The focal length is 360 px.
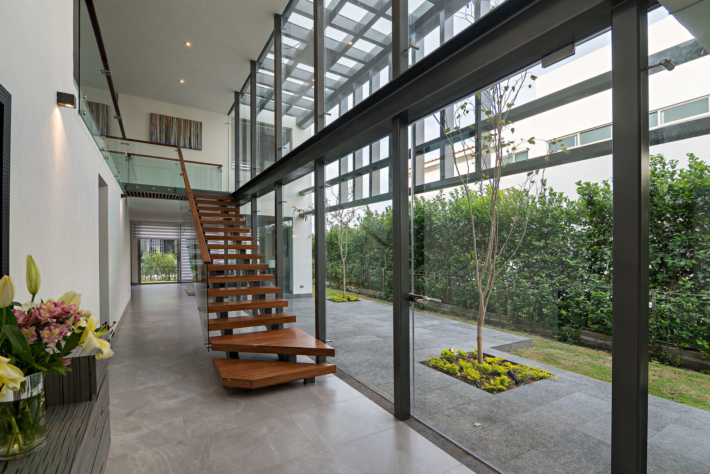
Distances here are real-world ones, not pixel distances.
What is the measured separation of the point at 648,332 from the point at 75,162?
4396 mm

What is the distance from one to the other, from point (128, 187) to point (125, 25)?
336 centimetres

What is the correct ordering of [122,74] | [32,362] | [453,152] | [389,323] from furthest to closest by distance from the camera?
[122,74] → [389,323] → [453,152] → [32,362]

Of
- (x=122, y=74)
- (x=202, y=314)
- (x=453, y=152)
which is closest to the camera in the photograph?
(x=453, y=152)

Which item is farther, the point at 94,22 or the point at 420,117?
the point at 94,22

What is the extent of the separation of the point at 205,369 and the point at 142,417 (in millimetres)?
1216

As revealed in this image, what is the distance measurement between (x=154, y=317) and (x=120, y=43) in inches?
213

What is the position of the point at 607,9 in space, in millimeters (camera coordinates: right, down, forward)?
(1143, -1030, 1616)

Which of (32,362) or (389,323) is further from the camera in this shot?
(389,323)

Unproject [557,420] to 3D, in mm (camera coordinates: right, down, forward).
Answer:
(1075, 970, 1888)

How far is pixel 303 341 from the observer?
13.1 feet

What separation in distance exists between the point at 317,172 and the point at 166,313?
18.2 ft

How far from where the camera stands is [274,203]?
19.9 feet

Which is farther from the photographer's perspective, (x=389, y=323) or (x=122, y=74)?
(x=122, y=74)

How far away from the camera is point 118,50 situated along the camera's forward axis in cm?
709

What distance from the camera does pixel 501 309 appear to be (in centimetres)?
225

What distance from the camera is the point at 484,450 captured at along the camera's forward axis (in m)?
2.27

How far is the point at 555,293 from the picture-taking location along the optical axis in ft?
6.26

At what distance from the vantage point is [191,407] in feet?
10.3

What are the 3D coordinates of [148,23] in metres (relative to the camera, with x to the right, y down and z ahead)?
(-3.65, -3.76, 6.29)

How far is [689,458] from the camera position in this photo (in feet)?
4.61

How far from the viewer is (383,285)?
11.2 ft

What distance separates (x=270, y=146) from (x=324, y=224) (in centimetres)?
268
